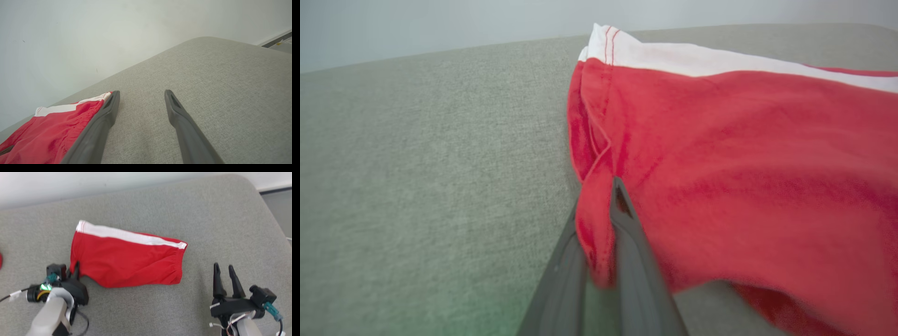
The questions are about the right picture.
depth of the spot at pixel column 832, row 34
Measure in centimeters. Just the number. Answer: 21.4
